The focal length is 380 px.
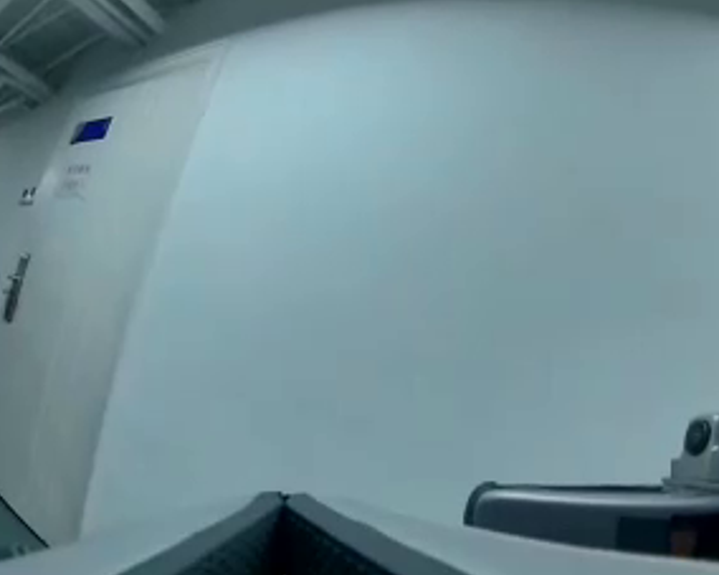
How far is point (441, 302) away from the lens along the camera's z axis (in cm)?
83.5

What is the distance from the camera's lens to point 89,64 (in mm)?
1710

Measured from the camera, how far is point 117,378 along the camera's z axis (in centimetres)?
102.5

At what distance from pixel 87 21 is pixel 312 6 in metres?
1.428

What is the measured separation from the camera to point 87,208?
1.295 m

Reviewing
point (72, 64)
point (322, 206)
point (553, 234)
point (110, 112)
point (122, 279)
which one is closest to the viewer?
point (553, 234)

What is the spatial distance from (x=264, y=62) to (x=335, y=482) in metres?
1.323

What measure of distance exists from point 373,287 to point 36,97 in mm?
2629

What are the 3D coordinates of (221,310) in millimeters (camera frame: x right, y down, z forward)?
(-372, 60, 984)

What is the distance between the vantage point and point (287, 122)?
1.093 meters

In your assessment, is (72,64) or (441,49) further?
(72,64)

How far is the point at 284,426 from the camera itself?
2.786 feet

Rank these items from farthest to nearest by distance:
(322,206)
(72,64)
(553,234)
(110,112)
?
(72,64)
(110,112)
(322,206)
(553,234)

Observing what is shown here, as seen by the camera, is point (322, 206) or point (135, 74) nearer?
point (322, 206)

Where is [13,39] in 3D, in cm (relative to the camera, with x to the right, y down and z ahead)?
(-191.8, -153.1, 145.2)

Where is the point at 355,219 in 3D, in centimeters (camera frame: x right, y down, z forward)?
(-0.7, -16.9, 94.3)

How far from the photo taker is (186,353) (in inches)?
38.46

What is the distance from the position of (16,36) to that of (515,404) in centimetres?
290.8

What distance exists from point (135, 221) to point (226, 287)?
1.684 ft

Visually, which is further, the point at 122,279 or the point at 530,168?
the point at 122,279

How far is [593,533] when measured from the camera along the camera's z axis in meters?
0.102

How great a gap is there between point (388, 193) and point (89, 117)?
62.35 inches

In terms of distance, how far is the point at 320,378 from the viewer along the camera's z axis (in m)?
0.860
